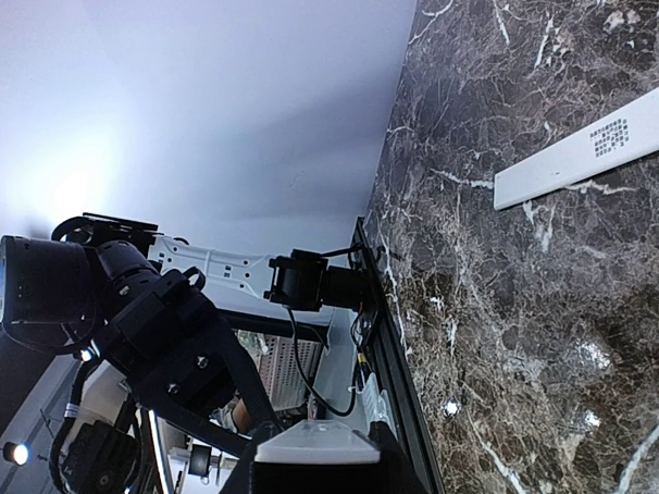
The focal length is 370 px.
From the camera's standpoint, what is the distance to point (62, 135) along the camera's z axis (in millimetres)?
641

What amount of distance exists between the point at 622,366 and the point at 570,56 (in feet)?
0.592

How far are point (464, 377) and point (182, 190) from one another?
0.645 meters

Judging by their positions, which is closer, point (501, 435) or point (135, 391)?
point (135, 391)

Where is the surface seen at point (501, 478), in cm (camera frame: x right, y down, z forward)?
(10.5, 14.0, 17.9)

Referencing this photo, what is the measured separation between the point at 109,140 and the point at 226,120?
0.261 meters

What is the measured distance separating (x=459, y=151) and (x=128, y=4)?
67.3 cm

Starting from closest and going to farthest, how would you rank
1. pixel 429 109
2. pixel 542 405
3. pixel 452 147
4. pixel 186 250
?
1. pixel 542 405
2. pixel 452 147
3. pixel 429 109
4. pixel 186 250

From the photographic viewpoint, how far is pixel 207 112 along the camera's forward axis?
650 millimetres

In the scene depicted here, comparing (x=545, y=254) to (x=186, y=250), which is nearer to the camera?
(x=545, y=254)

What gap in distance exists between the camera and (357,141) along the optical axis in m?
0.685

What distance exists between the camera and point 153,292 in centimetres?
17.8

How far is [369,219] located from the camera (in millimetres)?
667

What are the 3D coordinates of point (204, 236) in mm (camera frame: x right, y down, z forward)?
(-263, -22, 758)

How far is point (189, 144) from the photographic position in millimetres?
674

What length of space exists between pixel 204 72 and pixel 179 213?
0.293 metres

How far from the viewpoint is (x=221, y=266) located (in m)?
0.516

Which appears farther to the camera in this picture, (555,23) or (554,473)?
(555,23)

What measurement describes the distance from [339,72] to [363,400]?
54.9 cm

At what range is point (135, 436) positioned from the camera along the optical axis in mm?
187

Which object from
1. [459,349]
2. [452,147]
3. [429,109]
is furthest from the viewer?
[429,109]

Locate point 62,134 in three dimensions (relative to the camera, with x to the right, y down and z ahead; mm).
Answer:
(-578, -246, 640)

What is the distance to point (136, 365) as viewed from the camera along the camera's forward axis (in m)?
0.176
